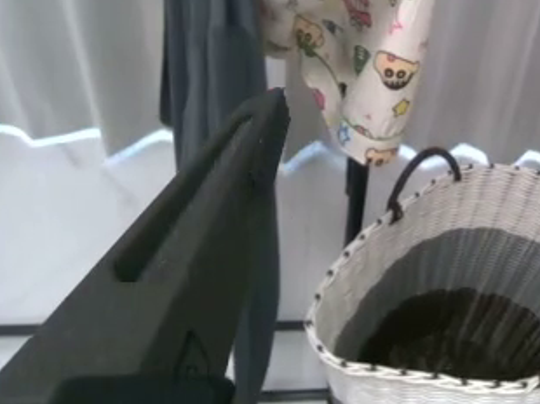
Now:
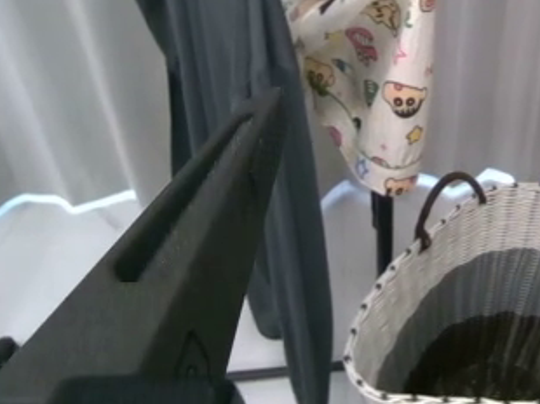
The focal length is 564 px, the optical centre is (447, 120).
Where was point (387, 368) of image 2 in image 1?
[346, 334]
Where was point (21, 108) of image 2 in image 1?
out of view
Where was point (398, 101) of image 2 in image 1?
[388, 72]
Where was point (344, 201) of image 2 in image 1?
[314, 161]
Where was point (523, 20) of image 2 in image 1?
out of view
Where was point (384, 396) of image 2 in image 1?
[343, 363]
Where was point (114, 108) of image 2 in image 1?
[84, 43]
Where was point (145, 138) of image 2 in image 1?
[115, 77]
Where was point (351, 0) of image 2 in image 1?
out of view
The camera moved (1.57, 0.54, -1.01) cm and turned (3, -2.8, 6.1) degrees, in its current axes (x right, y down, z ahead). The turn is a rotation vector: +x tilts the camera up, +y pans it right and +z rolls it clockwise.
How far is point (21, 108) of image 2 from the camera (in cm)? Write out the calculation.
In image 1: out of view, so can't triangulate
Depth by eye: about 129.8 cm
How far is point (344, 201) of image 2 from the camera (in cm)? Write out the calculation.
In image 1: (314, 161)
Lens distortion: small
With the camera's turn undone = (314, 161) rotated by (-3, 2.8, -6.1) degrees = (349, 203)
Disparity in x = 349 - 344 = 5 px, too small to triangulate
Depth by eye: about 150.4 cm
